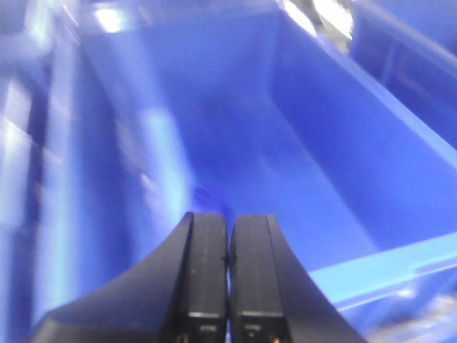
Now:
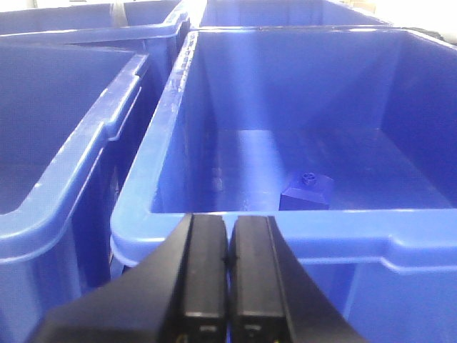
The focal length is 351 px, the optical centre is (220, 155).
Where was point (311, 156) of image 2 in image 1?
[209, 137]
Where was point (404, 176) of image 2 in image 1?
[286, 148]
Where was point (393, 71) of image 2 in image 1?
[273, 44]
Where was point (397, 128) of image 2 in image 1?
[280, 98]
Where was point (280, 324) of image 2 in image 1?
on the gripper
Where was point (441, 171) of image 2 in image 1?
[313, 144]
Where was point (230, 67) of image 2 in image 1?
[118, 56]
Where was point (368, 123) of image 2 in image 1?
[257, 91]
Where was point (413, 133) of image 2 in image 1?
[292, 106]
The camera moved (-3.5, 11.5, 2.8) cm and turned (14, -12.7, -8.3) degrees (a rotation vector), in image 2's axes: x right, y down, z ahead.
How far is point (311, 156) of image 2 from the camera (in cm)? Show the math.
In image 1: (209, 137)
Lens distortion: small
Without the rotation = (209, 137) rotated by (-14, 12.7, 8.3) degrees = (285, 229)
Shift in y = 229 - 156 = 73 px
Pixels from centre = 229 - 155 = 74 px
Depth = (focal length * move down - pixels from centre * move ahead) / shift = (351 * 11.5 - 74 * 2.8) / 73 = (4036.5 - 207.2) / 73 = 3829.3 / 73 = 52.5 cm
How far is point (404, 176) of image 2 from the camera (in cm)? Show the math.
In image 1: (286, 148)
Lens distortion: small
Without the rotation = (286, 148) rotated by (-14, 12.7, 8.3) degrees = (369, 255)
Shift in y = 255 - 176 = 79 px
Pixels from centre = 255 - 155 = 100 px
Depth = (focal length * move down - pixels from centre * move ahead) / shift = (351 * 11.5 - 100 * 2.8) / 79 = (4036.5 - 280) / 79 = 3756.5 / 79 = 47.6 cm
